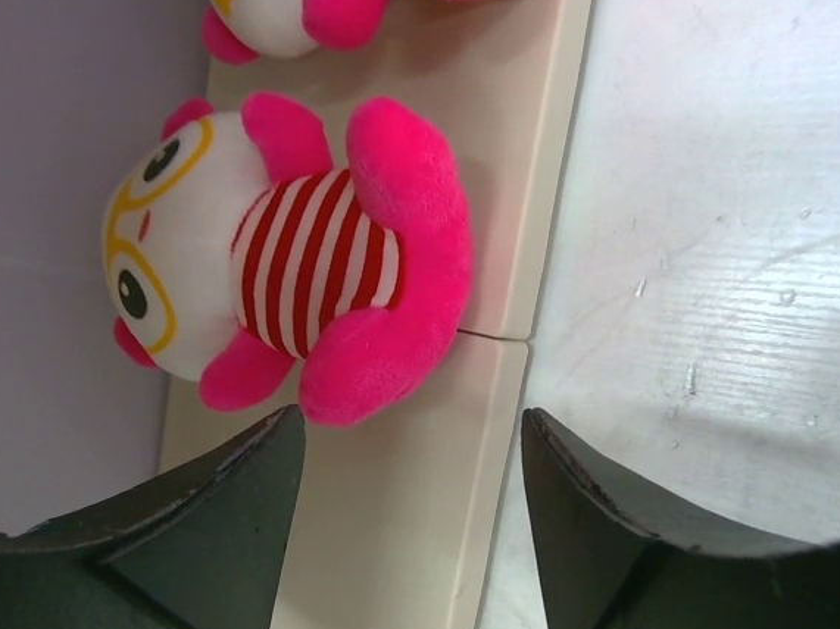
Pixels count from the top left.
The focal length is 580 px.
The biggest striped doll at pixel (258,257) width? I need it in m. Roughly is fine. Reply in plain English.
The biggest striped doll at pixel (258,257): about 0.11 meters.
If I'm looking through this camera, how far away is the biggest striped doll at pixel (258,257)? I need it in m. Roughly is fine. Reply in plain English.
Roughly 0.21 meters.
